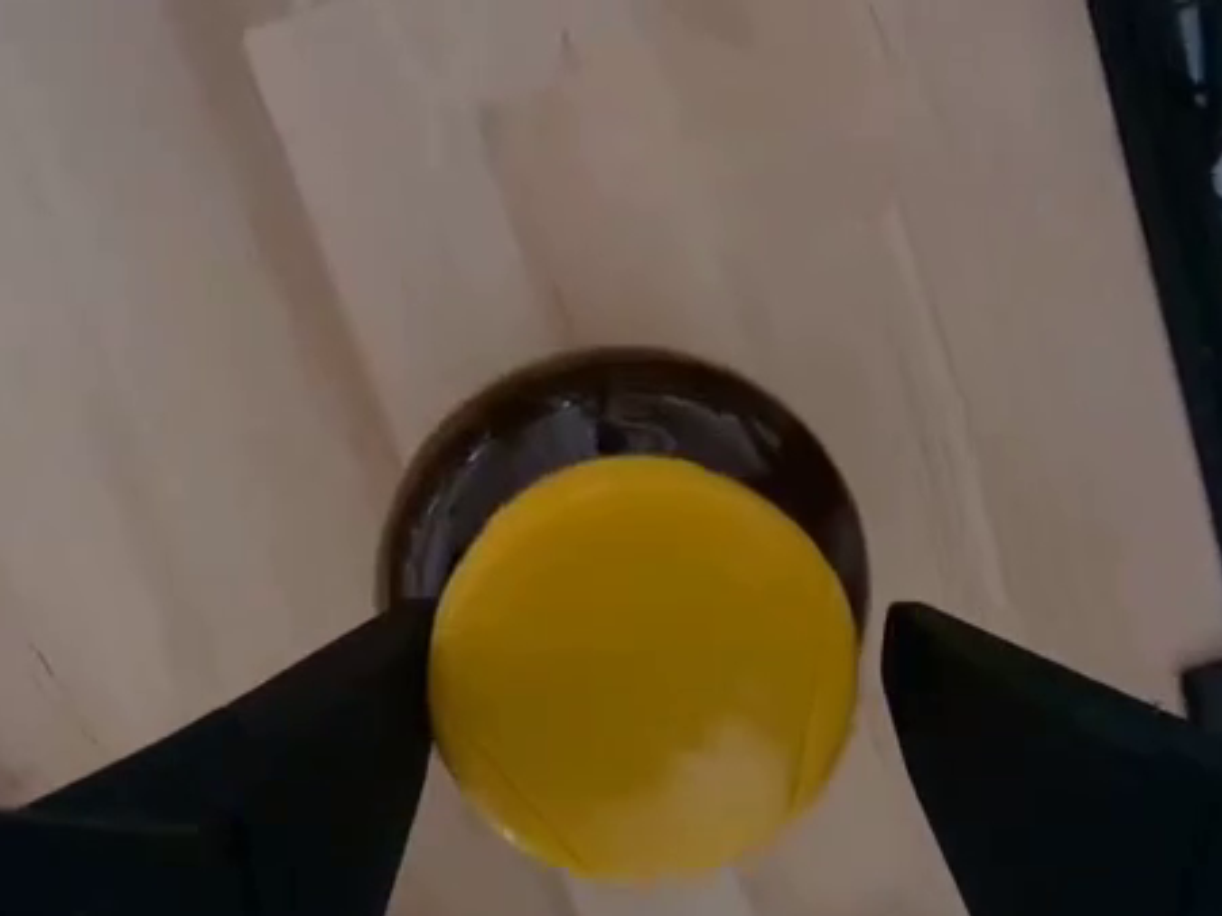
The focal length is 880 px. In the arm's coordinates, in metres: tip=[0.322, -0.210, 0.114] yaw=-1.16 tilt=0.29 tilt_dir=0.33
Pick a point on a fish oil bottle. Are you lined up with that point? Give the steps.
Fish oil bottle: at (640, 659)
Going straight down, the gripper lands at: (677, 649)
Offset right in the image ≈ -0.006 m
Offset up in the image ≈ 0.002 m
Image right, in the arm's axes = (cos(yaw), sin(yaw)) = (cos(-1.16), sin(-1.16)) = (0.399, -0.917)
Image up, in the arm's axes = (-sin(yaw), cos(yaw)) = (0.917, 0.399)
Move = offset right · image right + offset up · image up = -0.006 · (0.399, -0.917) + 0.002 · (0.917, 0.399) = (-0.001, 0.006) m
Target = tip + move = (0.322, -0.210) + (-0.001, 0.006) = (0.321, -0.204) m
Distance to move = √((-0.001)² + 0.006²) = 0.006 m
Lined up (within 0.02 m)? 0.006 < 0.02, so yes
